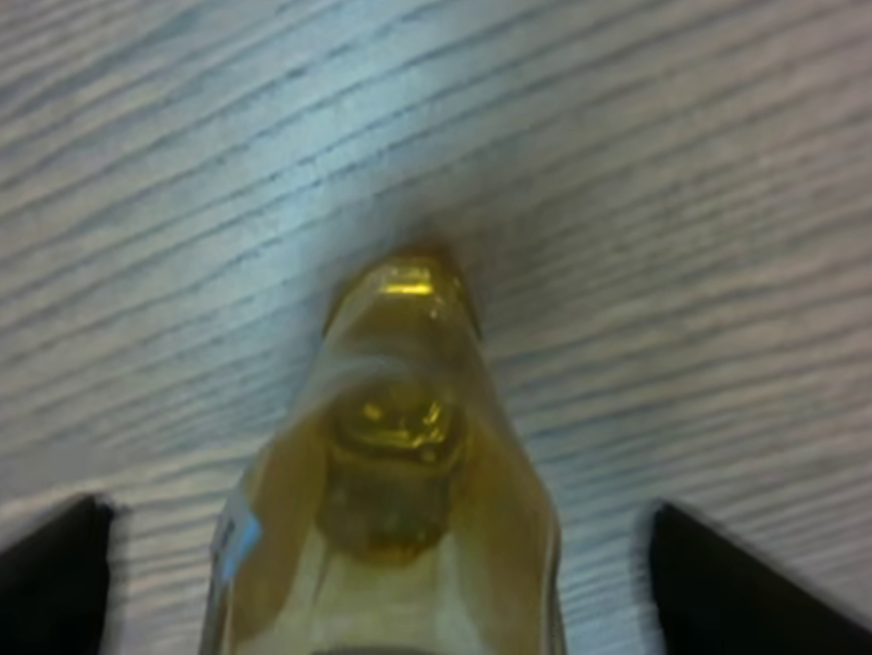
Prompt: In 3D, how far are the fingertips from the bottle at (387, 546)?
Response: 0.022m

